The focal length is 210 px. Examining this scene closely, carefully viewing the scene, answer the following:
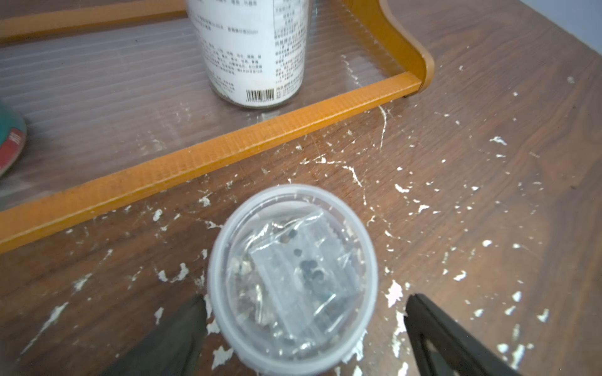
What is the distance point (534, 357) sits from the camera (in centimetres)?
14.2

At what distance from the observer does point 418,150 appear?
7.96 inches

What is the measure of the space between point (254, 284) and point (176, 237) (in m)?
0.09

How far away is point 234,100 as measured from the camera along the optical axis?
17.0 cm

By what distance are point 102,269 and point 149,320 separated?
43 millimetres

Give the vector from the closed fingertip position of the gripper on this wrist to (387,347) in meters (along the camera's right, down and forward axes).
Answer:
(0.053, 0.045, 0.037)

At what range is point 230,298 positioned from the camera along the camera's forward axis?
7.8 cm

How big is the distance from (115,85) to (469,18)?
473 millimetres

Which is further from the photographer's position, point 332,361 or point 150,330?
point 150,330

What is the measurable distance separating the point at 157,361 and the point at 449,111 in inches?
11.61

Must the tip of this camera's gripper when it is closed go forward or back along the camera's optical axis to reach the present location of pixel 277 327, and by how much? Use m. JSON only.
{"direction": "back", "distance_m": 0.019}

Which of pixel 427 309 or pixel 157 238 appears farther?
pixel 157 238

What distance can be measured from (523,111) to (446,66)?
0.10m

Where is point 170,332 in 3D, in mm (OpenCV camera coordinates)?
(-48, 50, 76)

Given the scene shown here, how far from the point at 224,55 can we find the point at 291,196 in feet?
0.34

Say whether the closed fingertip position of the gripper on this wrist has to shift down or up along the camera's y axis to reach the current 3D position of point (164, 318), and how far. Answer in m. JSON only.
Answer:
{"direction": "down", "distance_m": 0.022}

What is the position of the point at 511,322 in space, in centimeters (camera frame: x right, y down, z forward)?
(14.8, 9.1, 14.9)

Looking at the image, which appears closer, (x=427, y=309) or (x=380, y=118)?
(x=427, y=309)

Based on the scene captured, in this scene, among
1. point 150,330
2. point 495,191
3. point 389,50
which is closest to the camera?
point 150,330

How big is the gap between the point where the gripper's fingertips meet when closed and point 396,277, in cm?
8.8

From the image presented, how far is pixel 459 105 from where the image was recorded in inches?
9.38

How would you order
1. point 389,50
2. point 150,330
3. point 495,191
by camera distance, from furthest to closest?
point 389,50, point 495,191, point 150,330

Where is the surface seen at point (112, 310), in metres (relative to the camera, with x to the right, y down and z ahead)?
(-0.110, 0.068, 0.121)

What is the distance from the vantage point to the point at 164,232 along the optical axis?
5.61 inches

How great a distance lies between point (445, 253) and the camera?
16.4cm

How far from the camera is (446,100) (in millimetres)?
238

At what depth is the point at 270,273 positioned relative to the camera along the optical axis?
85 millimetres
